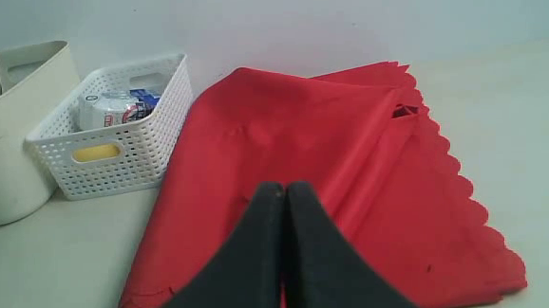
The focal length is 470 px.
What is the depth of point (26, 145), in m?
0.525
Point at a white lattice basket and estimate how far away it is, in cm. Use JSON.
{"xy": [138, 147], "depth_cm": 51.5}
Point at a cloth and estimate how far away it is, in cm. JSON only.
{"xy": [353, 133], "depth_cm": 47.3}
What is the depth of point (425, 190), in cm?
43.5
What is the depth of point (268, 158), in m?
0.506
